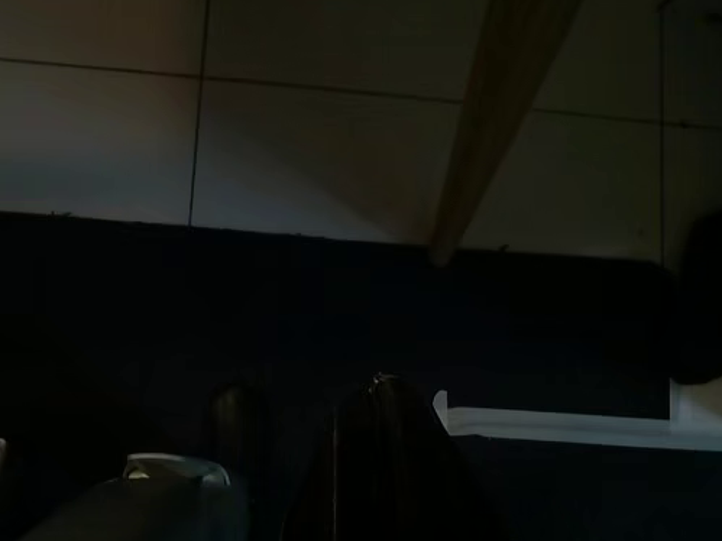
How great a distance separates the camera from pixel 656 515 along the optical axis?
69.6 cm

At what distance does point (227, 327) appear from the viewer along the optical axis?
2.150ft

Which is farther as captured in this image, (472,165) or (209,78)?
(209,78)

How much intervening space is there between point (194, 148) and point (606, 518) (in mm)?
641

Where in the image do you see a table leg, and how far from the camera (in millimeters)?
[505,88], 390 millimeters

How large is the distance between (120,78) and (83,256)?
21.7 centimetres

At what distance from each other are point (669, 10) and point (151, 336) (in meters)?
0.758

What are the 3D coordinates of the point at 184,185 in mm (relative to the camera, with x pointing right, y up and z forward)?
(-206, 98, 677)

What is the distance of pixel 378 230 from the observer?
69.5cm

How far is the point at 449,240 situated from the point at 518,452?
0.260m

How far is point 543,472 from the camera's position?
2.234 ft

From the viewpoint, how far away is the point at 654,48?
775 millimetres

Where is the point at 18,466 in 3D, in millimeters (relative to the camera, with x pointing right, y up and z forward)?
(-360, -206, 593)

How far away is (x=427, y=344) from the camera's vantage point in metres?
0.681

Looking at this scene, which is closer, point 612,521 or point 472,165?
point 472,165

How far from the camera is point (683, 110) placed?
2.525 ft

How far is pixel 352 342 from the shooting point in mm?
671
